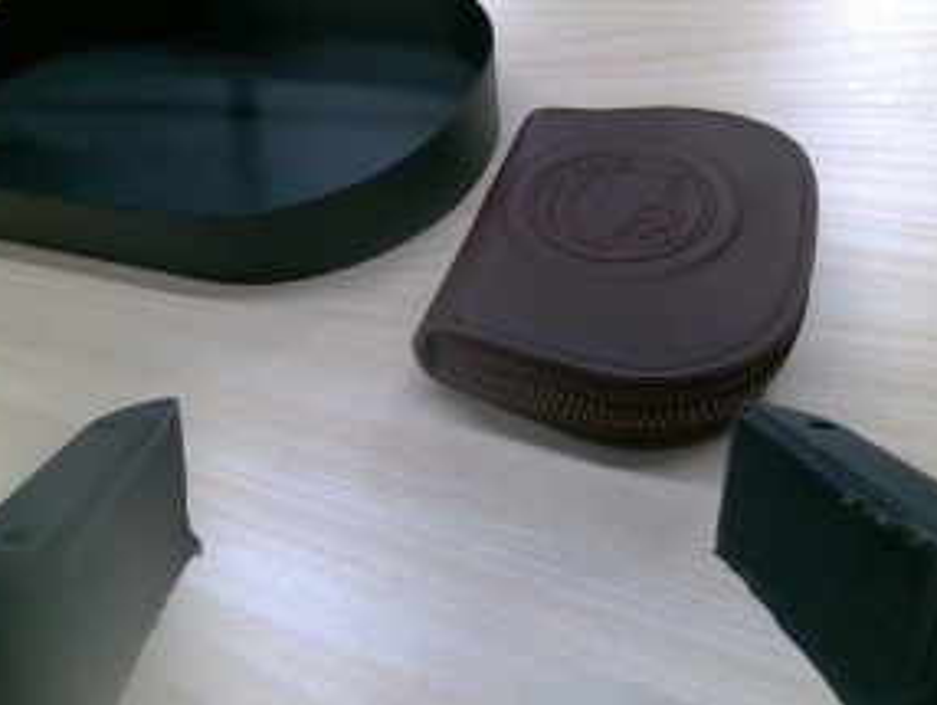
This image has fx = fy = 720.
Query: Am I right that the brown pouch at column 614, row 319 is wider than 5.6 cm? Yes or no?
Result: Yes
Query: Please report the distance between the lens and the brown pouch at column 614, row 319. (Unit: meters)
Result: 0.165 m
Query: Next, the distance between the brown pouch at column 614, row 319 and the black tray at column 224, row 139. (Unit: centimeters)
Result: 19.4 cm
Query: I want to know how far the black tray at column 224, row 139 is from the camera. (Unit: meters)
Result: 0.291 m
